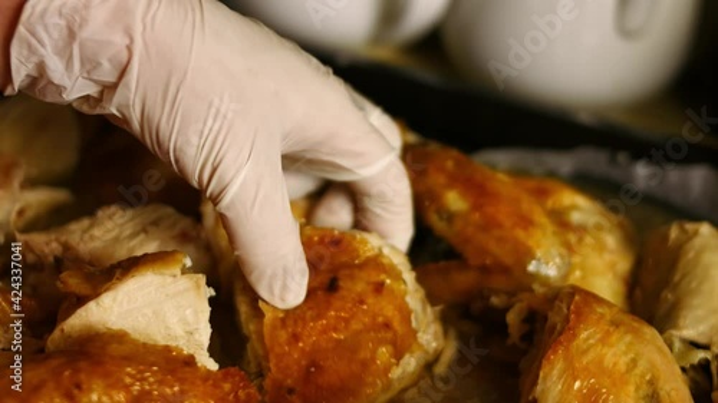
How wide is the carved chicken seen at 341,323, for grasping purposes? Approx. 3.1in.
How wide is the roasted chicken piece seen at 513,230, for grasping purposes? Approx. 2.1in.
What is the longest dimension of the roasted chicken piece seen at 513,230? Approx. 4.1in.
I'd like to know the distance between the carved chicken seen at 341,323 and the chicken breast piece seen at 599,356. Approx. 4.1in.
